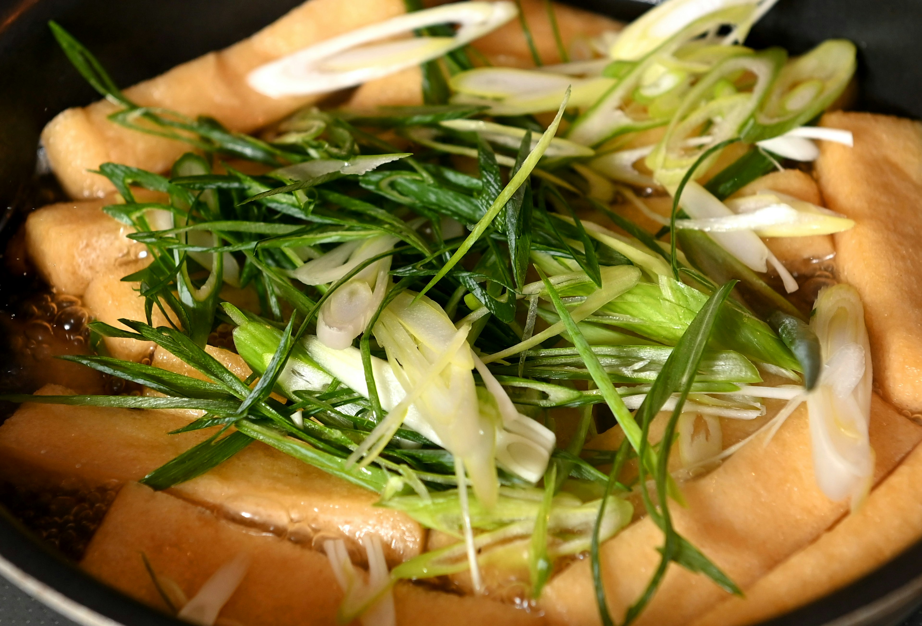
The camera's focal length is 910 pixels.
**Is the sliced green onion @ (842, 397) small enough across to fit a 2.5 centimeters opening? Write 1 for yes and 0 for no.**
1

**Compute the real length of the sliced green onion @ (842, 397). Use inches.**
1.8 inches

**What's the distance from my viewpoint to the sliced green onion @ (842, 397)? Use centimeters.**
18.8 centimeters

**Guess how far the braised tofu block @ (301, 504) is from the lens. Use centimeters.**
19.2 centimeters

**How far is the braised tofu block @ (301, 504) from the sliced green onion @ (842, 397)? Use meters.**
0.115 meters

